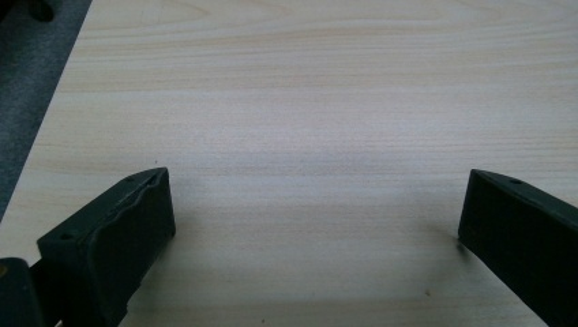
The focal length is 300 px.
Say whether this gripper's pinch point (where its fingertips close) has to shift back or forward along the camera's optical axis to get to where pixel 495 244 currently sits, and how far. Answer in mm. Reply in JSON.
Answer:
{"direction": "back", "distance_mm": 38}

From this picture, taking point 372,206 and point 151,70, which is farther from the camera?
point 151,70

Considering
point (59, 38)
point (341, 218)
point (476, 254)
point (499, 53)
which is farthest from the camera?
point (59, 38)

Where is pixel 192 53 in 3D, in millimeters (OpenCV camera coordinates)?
(-45, -52, 139)

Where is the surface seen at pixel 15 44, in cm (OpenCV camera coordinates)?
(-91.0, -39.8, 98.0)

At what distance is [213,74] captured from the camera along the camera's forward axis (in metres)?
0.133

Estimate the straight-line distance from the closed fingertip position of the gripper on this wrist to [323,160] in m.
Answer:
0.010

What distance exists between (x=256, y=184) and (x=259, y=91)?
0.136 feet

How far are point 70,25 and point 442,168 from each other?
132.1 cm

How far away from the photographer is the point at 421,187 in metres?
0.110

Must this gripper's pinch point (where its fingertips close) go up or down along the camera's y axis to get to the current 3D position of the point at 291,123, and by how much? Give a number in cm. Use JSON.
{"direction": "up", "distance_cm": 2.4}

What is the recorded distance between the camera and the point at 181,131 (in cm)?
12.3

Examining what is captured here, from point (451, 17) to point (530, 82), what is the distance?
48 mm

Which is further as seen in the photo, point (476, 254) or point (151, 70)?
point (151, 70)

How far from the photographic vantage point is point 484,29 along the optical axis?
14.2cm

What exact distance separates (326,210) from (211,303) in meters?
0.050

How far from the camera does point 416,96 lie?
0.126 meters

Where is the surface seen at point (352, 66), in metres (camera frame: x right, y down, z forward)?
(0.028, -0.044, 0.133)

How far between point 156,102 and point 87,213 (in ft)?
0.251

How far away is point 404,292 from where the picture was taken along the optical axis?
0.096m

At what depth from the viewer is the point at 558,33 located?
14.1 cm

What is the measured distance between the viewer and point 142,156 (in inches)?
4.68

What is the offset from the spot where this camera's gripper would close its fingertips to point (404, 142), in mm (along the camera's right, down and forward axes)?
(36, -16, 5)

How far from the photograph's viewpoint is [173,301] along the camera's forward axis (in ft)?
0.318

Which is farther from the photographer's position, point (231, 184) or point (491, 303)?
point (231, 184)

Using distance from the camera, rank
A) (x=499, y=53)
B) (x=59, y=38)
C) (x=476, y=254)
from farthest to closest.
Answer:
(x=59, y=38) → (x=499, y=53) → (x=476, y=254)

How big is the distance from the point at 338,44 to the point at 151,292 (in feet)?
0.411
